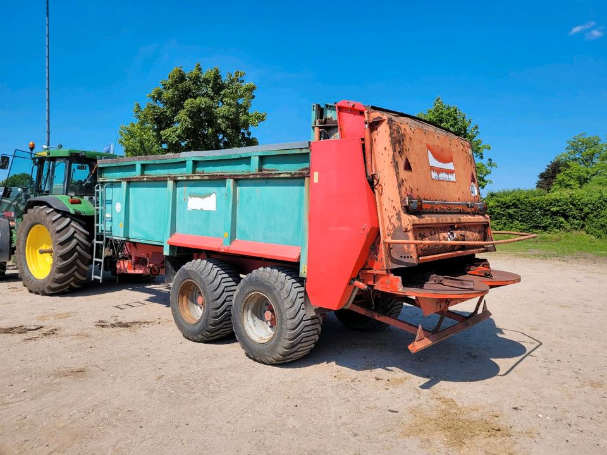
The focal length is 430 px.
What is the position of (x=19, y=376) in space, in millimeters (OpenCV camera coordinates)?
(-2737, 1440, 4105)

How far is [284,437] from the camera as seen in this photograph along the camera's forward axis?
3.14 m

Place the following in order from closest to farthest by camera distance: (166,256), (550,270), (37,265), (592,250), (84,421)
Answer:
(84,421) → (166,256) → (37,265) → (550,270) → (592,250)

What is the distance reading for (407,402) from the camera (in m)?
3.77

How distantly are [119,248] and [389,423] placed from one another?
5.41m

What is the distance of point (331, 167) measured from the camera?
407 cm

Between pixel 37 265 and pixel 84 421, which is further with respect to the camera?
pixel 37 265

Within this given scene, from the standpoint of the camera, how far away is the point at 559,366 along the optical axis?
15.3ft

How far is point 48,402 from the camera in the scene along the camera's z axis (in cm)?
360

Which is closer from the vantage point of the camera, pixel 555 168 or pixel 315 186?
pixel 315 186

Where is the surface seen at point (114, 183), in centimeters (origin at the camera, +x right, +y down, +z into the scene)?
(-309, -72, 695)

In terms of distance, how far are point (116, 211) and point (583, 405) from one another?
21.4 ft

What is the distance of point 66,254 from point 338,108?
556 cm

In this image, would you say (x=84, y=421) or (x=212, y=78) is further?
(x=212, y=78)

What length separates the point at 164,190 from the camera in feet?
19.5

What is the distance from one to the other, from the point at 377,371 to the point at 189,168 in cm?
339

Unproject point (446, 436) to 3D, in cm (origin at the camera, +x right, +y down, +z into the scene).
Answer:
(107, 157, 319)

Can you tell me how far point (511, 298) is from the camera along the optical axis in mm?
8156

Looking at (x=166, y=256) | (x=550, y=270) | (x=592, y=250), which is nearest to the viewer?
(x=166, y=256)

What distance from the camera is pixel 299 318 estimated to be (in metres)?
4.25

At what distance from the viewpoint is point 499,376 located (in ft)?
14.4

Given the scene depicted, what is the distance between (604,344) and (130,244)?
6976 millimetres

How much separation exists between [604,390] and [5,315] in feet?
25.1
